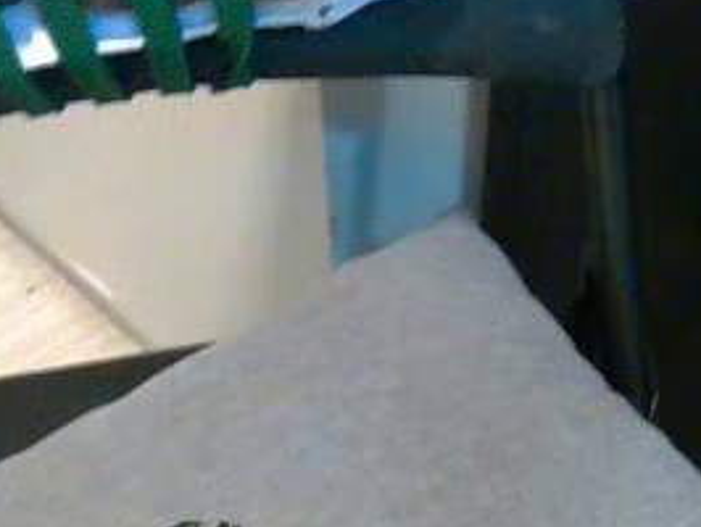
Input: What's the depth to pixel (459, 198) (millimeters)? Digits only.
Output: 783
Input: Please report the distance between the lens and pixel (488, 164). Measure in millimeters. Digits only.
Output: 755
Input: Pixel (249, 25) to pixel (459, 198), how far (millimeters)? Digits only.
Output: 369
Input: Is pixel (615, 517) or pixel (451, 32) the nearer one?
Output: pixel (615, 517)
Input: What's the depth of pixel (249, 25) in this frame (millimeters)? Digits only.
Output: 437
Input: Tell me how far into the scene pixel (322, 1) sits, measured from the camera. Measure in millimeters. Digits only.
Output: 437
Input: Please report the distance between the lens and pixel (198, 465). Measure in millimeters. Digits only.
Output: 408
